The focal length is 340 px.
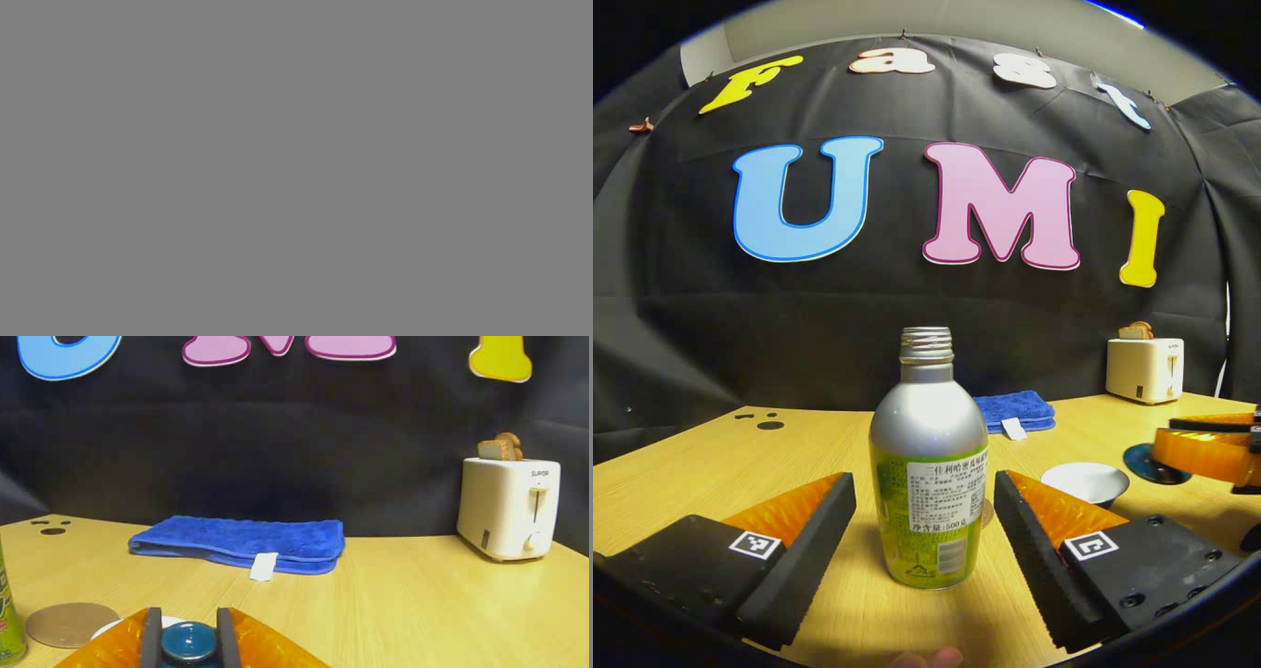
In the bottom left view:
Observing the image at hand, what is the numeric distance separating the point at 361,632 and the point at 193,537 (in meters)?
0.336

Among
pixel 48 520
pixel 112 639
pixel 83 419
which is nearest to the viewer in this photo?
pixel 112 639

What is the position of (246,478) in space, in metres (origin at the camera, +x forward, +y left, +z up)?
(0.597, 0.085, 0.047)

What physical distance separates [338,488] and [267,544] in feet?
0.569

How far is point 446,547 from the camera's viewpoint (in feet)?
1.728

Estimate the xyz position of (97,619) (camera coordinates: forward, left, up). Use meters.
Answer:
(0.261, 0.177, -0.136)

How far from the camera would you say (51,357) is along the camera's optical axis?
0.513 meters

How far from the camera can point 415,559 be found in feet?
1.599

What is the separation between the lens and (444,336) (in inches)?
18.09

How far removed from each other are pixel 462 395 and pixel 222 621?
550 mm

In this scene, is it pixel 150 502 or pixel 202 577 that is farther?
pixel 150 502

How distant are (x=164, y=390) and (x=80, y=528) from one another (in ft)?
1.265

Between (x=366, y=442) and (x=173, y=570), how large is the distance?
385mm

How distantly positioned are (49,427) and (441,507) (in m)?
0.844

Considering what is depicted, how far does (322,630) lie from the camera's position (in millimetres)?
302

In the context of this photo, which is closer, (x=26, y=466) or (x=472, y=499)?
(x=472, y=499)

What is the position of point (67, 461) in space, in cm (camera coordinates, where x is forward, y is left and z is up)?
(61.1, 50.2, 9.6)

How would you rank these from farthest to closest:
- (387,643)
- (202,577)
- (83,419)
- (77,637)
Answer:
(83,419) → (202,577) → (387,643) → (77,637)

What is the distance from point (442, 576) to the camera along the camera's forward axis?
41.4 centimetres

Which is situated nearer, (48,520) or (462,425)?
(462,425)

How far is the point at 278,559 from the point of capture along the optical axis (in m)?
0.471

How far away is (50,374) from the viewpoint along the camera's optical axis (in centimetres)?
52.8

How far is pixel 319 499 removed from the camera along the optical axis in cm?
59.9
